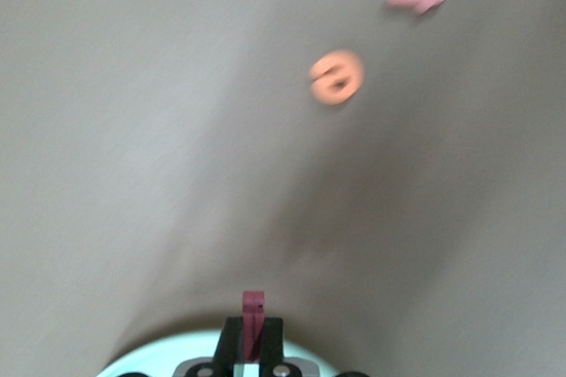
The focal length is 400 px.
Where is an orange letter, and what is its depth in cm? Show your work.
Pixel: (337, 73)
Edge pixels: (311, 90), (361, 65)
Apparent size = sqrt((361 - 311)^2 + (90 - 65)^2) = 56 px
True size ≈ 3.2 cm
Distance from the camera = focal length * true size / apparent size = 400 * 3.2 / 56 = 22.9 cm
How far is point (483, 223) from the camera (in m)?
0.24
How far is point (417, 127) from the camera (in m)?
0.23
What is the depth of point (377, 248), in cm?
24.2
